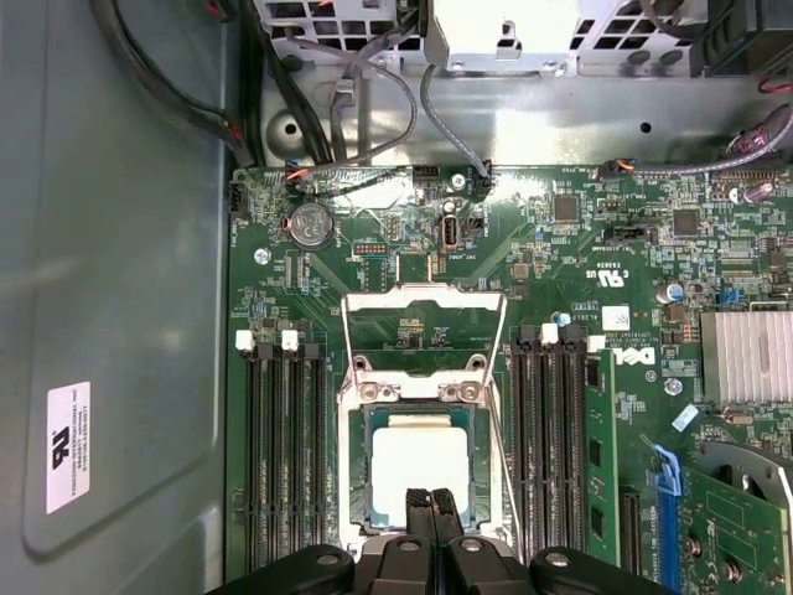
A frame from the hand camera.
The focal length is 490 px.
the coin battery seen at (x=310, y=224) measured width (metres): 0.022
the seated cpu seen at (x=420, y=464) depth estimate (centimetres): 21.9
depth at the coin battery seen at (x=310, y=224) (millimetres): 231
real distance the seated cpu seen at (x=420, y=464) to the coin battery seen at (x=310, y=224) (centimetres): 12.1
